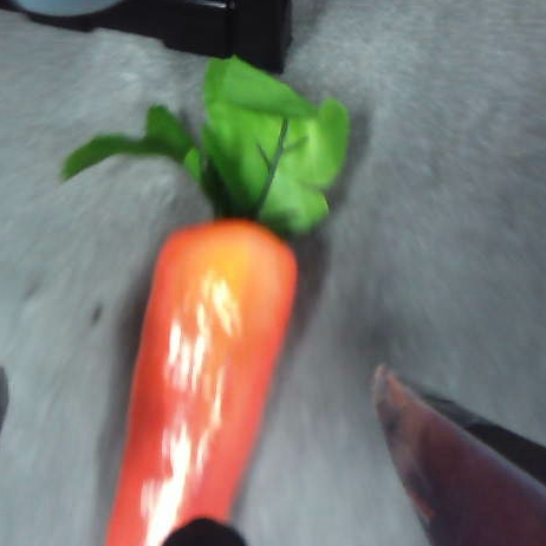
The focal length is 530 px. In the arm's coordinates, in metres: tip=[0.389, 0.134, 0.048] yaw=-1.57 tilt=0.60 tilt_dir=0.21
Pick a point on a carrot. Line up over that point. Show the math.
Carrot: pixel (203, 375)
Spot straight below the gripper: (194, 381)
Error right in the image ≈ 0.003 m
Error up in the image ≈ 0.002 m
Image right, in the arm's axes = (cos(yaw), sin(yaw)) = (cos(-1.57), sin(-1.57)) = (0.001, -1.000)
Image up, in the arm's axes = (-sin(yaw), cos(yaw)) = (1.000, 0.001)
Move = error right * image right + error up * image up = 0.003 * (0.001, -1.000) + 0.002 * (1.000, 0.001) = (0.002, -0.003) m
Goal = tip + move = (0.389, 0.134) + (0.002, -0.003) = (0.391, 0.131) m
Distance to move = sqrt(0.002^2 + (-0.003)^2) = 0.004 m
Lined up to begin with (within 0.02 m)? 0.004 < 0.02, so yes
